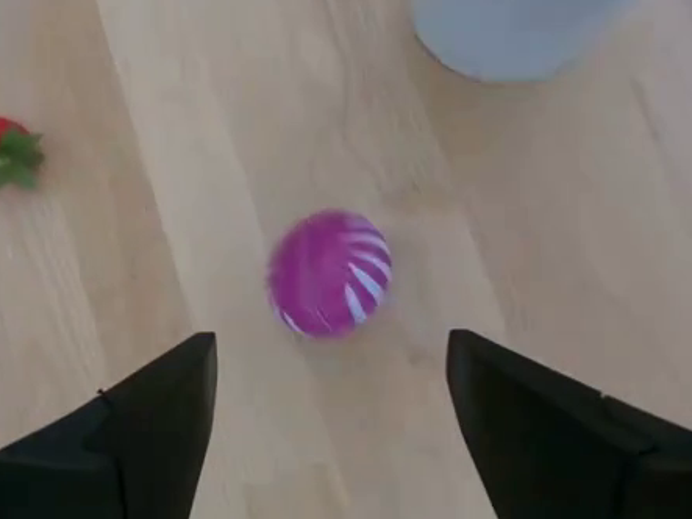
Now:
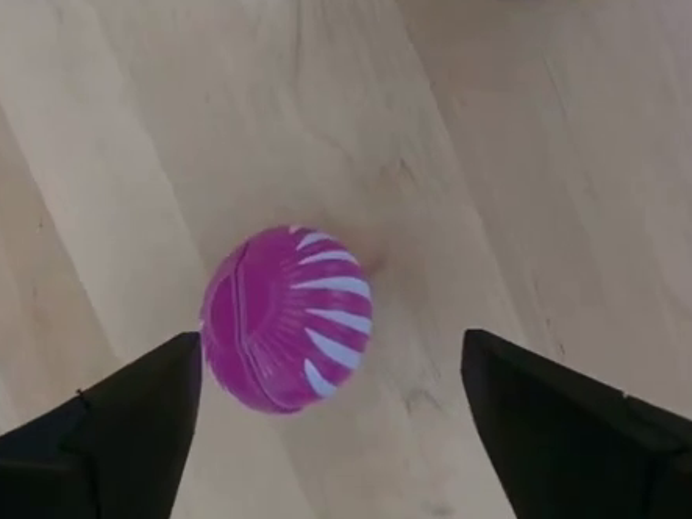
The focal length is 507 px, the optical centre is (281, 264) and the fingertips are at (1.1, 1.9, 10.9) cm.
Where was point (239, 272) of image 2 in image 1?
[304, 233]
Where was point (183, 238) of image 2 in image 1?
[253, 225]
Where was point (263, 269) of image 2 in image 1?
[322, 231]
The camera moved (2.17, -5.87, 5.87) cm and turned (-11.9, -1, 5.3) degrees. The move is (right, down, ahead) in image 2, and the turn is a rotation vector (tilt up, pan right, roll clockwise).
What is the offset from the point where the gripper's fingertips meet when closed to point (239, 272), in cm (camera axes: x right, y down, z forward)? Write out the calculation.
In image 1: (304, 233)
Lens distortion: small
Without the rotation = (304, 233) rotated by (11.9, 1, -5.3) degrees = (306, 122)
Shift in y = 122 - 272 = -150 px
Pixels from centre = 122 - 264 = -142 px
Depth = (focal length × move down - pixels from centre × move ahead) / shift = (507 × (-5.87) - (-142) × 5.87) / (-150) = (-2976.09 - (-833.54)) / (-150) = -2142.55 / (-150) = 14.3 cm
Right of the camera = (x - centre x) × depth / focal length = (239 - 281) × 14.3 / 507 = -1.2 cm
Down from the camera = (y - centre y) × depth / focal length = (272 - 264) × 14.3 / 507 = 0.2 cm
Offset = (right, down, depth) - fingertips = (-1.2, 0.2, 14.3) - (1.1, 1.9, 10.9) = (-2.3, -1.7, 3.4) cm
Between the fingers? no
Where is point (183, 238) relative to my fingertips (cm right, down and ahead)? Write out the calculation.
In image 1: (253, 225)
Lens distortion: small
Without the rotation = (253, 225) rotated by (11.9, 1, -5.3) degrees = (252, 118)
Shift in y = 118 - 238 = -120 px
Pixels from centre = 118 - 264 = -146 px
Depth = (focal length × move down - pixels from centre × move ahead) / shift = (507 × (-5.87) - (-146) × 5.87) / (-120) = (-2976.09 - (-857.02)) / (-120) = -2119.07 / (-120) = 17.7 cm
Right of the camera = (x - centre x) × depth / focal length = (183 - 281) × 17.7 / 507 = -3.4 cm
Down from the camera = (y - centre y) × depth / focal length = (238 - 264) × 17.7 / 507 = -0.9 cm
Offset = (right, down, depth) - fingertips = (-3.4, -0.9, 17.7) - (1.1, 1.9, 10.9) = (-4.5, -2.8, 6.8) cm
Between the fingers? no
